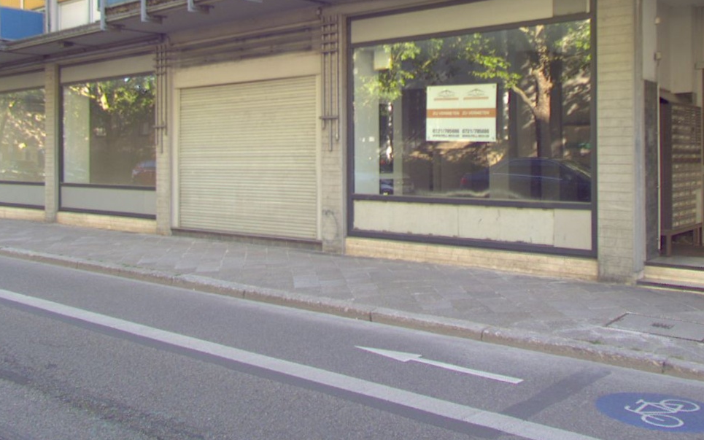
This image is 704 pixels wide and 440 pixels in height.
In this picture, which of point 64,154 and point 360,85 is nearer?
point 360,85

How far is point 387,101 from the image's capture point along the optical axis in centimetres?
1170

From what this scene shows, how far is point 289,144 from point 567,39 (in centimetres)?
427

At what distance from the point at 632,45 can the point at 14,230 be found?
40.6 feet

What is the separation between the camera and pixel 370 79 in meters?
10.7

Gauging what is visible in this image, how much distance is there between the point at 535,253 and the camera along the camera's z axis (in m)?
8.84

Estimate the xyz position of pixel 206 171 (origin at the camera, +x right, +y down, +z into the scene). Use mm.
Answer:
(-2514, -808, 12390)

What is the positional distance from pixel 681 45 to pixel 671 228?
2695 mm

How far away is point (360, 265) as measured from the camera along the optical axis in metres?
9.63

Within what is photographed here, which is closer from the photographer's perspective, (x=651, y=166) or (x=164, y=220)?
(x=651, y=166)

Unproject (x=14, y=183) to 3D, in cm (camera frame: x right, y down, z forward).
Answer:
(-889, -92, 1868)

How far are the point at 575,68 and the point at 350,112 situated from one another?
26.8ft

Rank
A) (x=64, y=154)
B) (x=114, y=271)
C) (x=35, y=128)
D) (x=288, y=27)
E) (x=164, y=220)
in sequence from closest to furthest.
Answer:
(x=114, y=271), (x=288, y=27), (x=164, y=220), (x=64, y=154), (x=35, y=128)

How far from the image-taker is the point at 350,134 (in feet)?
33.7

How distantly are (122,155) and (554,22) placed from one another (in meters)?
15.7

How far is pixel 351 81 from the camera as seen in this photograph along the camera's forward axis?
1031cm

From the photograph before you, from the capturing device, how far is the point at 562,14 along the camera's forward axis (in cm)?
834

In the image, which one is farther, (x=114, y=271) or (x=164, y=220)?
(x=164, y=220)

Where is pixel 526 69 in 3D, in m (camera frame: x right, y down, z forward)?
(3.50, -2.96, 14.67)

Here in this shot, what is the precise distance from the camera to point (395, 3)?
9.59 meters

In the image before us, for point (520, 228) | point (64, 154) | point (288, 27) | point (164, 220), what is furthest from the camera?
point (64, 154)

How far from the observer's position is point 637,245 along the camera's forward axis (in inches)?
313

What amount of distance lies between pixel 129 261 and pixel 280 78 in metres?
3.51
